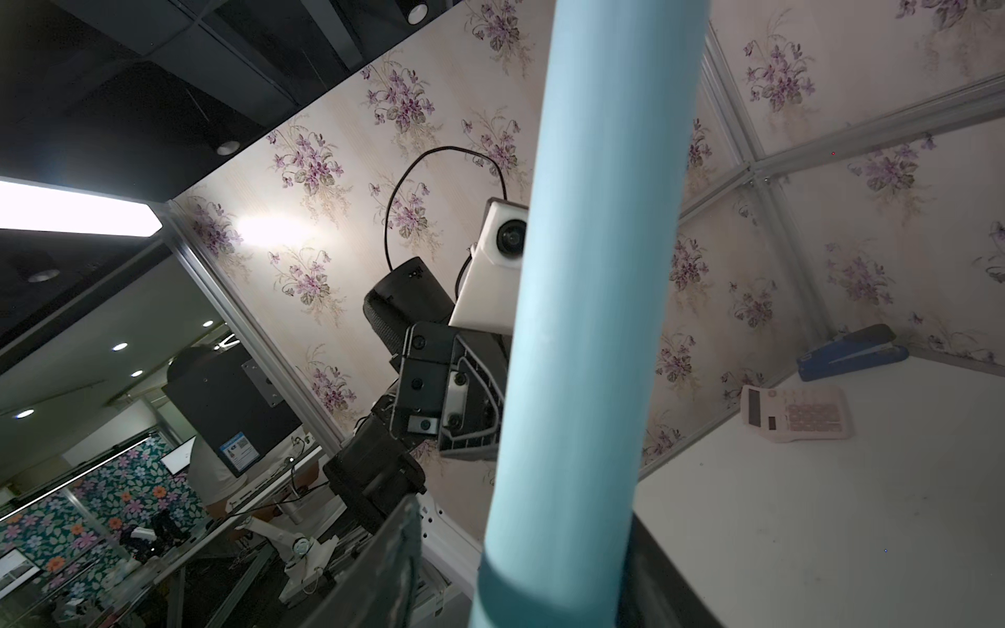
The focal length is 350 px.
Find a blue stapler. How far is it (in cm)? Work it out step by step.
Pixel: (848, 354)
Endpoints: (847, 334), (855, 371)
Apparent size = √((855 - 847)² + (371 - 334)²) = 38 px
Physical size ≈ 6.7 cm
Depth = focal length · physical size / apparent size = 350 · 6.7 / 38 = 61.7 cm
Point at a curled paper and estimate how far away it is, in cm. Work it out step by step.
Pixel: (599, 273)
Endpoints: (517, 303), (661, 324)
Apparent size = √((661 - 517)² + (324 - 303)²) = 146 px
Physical size ≈ 2.8 cm
Depth = focal length · physical size / apparent size = 350 · 2.8 / 146 = 6.7 cm
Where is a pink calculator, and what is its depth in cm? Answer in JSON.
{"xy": [794, 413], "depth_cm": 63.2}
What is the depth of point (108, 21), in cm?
169.7
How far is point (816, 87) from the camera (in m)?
0.573
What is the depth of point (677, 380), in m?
0.812
